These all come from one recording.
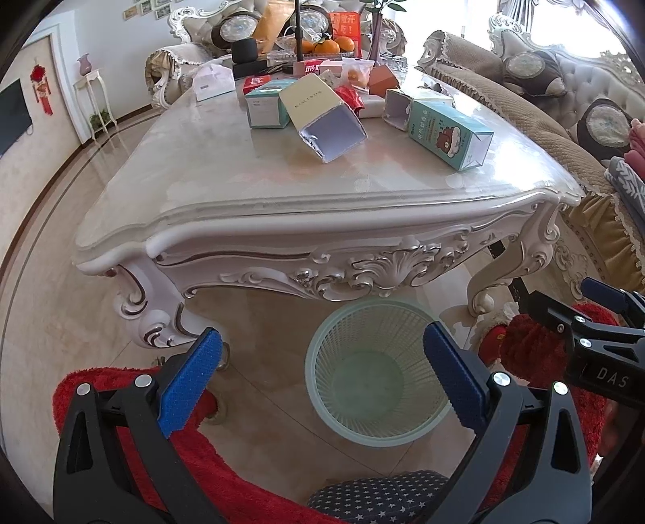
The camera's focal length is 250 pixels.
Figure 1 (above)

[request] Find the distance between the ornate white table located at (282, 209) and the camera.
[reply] 187 mm
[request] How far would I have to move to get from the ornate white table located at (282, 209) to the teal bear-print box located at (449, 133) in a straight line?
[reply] 177 mm
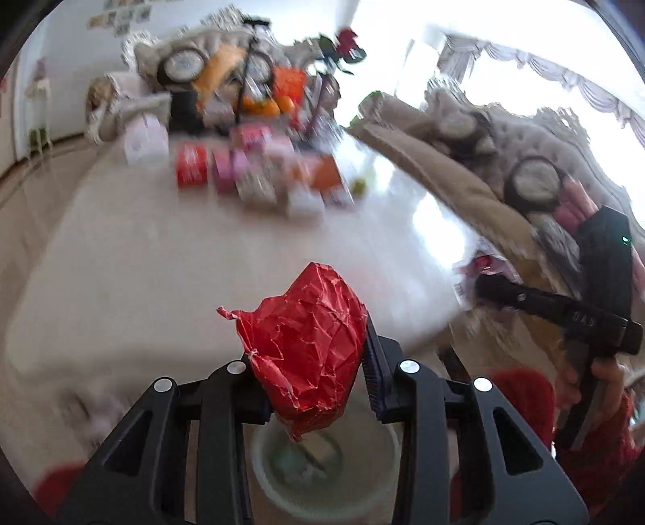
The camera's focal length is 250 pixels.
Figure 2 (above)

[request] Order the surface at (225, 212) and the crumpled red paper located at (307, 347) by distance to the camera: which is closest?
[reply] the crumpled red paper located at (307, 347)
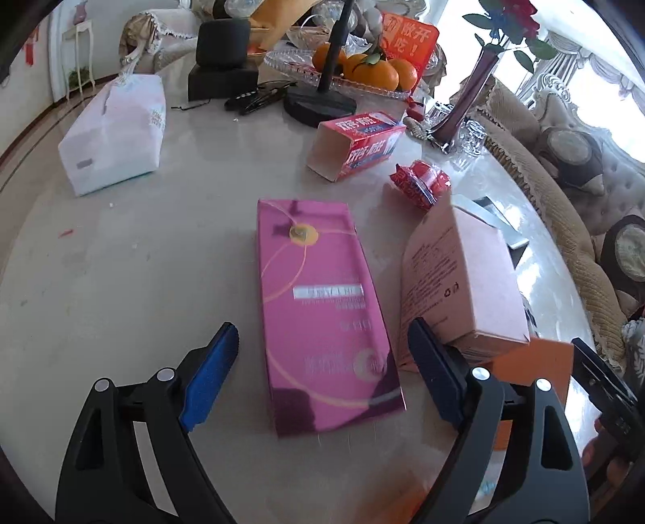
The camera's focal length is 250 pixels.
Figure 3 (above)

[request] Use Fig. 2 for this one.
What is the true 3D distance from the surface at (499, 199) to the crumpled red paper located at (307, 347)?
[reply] 1403 mm
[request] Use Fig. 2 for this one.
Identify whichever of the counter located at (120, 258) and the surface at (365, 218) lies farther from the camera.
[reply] the surface at (365, 218)
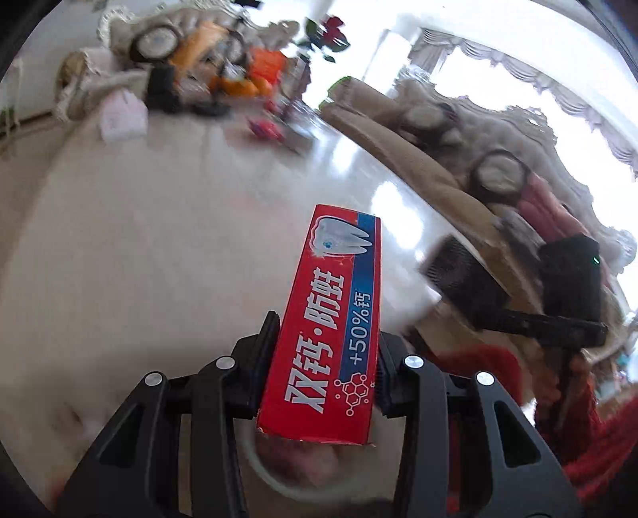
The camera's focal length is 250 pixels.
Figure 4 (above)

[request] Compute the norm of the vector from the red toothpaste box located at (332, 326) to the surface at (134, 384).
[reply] 133 mm
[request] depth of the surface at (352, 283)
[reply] 91 mm
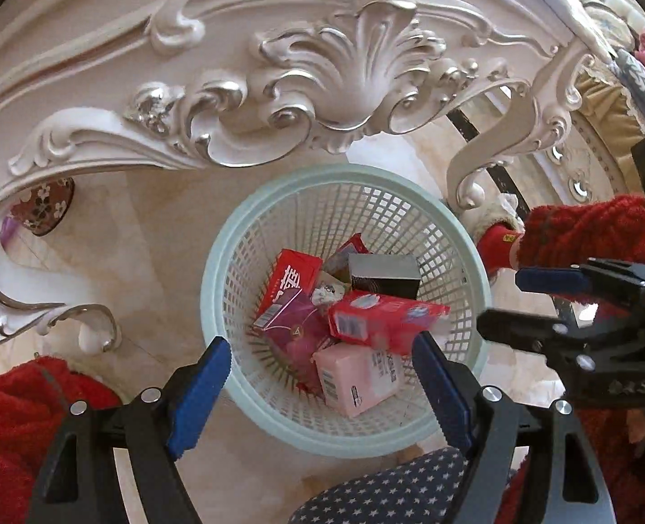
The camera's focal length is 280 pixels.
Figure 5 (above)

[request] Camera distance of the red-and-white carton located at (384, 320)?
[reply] 228 mm
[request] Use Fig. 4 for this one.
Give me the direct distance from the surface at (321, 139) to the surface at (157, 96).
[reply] 445 mm
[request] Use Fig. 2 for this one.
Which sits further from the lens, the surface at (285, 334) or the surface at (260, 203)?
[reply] the surface at (260, 203)
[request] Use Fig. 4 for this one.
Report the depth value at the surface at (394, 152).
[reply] 1050 mm
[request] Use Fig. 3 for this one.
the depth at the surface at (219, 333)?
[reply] 100 mm
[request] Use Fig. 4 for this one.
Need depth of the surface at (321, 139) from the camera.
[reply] 590 mm
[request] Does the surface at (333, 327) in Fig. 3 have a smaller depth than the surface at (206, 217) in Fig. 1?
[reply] yes
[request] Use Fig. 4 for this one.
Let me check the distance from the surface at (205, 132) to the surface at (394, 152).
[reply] 913 mm
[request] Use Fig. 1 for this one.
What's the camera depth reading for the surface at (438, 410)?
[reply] 298 mm
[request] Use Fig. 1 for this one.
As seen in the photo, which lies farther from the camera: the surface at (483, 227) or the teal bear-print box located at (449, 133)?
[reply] the surface at (483, 227)
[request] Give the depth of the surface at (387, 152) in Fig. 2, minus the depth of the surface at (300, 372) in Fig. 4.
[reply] 1102 mm
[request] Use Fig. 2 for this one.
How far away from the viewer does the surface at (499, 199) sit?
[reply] 1042 mm
